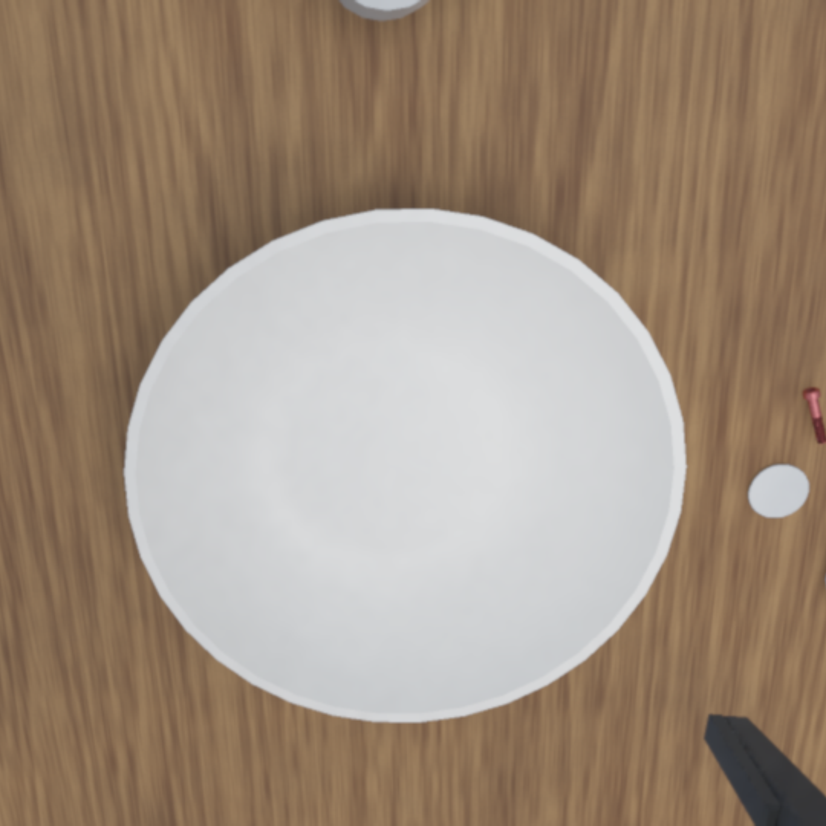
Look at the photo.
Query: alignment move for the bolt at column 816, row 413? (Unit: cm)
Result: 14.0 centimetres to the right, 0.2 centimetres up
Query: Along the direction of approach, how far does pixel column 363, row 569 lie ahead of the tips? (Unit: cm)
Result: 14.6 centimetres
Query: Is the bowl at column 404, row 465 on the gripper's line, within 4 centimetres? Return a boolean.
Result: True
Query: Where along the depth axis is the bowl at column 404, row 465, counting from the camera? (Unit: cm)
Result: 27.1 centimetres
